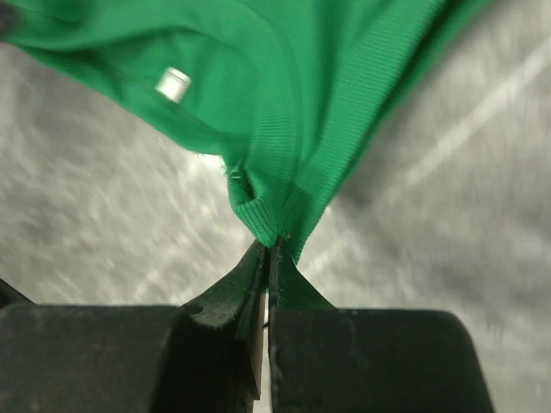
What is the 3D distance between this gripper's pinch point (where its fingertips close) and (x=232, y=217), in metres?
0.081

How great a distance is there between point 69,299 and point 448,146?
1.136ft

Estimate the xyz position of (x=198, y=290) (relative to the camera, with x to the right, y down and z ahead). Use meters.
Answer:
(-0.062, 0.064, 0.251)

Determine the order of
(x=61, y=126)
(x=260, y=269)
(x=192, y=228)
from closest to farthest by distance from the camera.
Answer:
(x=260, y=269) → (x=192, y=228) → (x=61, y=126)

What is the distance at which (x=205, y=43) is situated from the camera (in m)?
0.198

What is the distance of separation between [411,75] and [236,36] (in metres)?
0.096

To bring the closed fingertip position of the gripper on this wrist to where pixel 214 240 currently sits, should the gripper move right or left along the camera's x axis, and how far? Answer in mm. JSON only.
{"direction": "left", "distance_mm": 42}

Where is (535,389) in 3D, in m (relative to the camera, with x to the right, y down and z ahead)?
(0.131, 0.096, 0.174)

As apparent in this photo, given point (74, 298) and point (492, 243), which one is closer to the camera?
point (492, 243)

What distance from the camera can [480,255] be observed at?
0.558 ft

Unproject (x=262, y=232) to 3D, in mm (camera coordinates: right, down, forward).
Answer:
(-8, 11, 136)

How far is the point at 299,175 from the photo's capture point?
0.577 feet

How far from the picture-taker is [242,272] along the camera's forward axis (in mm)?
102

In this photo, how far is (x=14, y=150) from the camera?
0.995 feet

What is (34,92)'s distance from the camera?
276 mm

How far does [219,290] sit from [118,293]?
242 millimetres

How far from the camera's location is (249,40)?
184 millimetres

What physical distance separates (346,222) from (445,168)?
5.9 cm

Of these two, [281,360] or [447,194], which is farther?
[447,194]

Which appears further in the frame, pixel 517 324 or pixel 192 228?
pixel 192 228

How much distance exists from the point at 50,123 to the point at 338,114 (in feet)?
0.805

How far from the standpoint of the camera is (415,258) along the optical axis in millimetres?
184

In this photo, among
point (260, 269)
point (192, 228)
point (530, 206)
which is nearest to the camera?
point (260, 269)

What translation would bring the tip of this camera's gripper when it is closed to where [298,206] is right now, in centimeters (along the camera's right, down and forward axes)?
(1.3, -1.7, 1.8)

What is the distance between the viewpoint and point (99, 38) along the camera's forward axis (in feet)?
0.689

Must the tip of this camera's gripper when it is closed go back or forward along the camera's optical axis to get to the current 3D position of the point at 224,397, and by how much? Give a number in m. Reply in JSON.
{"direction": "back", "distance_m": 0.092}

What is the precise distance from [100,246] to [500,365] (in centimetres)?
29.5
